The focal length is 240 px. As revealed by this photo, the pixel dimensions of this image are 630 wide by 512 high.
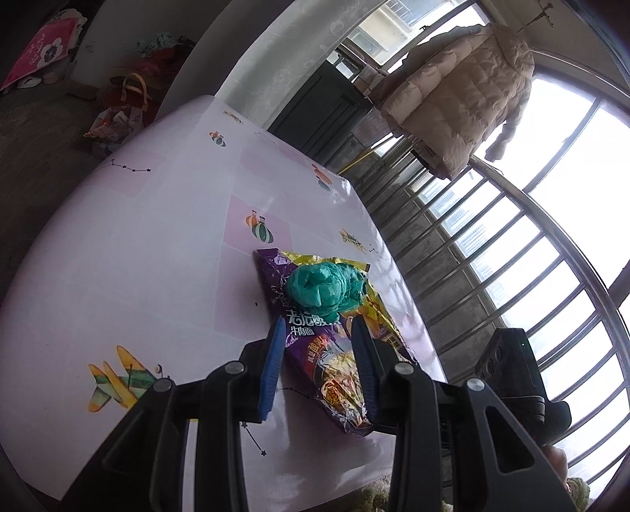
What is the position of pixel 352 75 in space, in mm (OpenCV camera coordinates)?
(239, -1217, 1185)

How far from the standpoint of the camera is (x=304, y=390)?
18.1 cm

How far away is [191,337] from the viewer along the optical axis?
0.477ft

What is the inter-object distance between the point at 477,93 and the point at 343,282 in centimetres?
104.8

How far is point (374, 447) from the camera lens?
0.180 metres

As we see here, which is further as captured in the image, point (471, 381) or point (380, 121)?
point (380, 121)

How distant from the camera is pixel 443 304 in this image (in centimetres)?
105.0

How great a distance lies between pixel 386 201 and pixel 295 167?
1.129 meters

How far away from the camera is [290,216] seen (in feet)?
1.171

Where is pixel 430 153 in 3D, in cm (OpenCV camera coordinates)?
(53.5, -51.9, 94.6)

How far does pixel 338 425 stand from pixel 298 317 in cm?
10.4

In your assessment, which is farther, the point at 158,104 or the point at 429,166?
the point at 429,166

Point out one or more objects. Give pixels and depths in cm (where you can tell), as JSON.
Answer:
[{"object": "beige padded coat", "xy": [460, 98], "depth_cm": 67.3}, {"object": "wrapper", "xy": [339, 354], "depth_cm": 21.3}, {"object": "barred window", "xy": [512, 244]}]

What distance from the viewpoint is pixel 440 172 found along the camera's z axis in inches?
39.84

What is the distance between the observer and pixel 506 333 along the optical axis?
0.154m

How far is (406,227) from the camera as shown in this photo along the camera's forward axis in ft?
4.318

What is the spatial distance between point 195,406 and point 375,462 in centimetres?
19.8

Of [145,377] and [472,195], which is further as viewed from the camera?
[472,195]
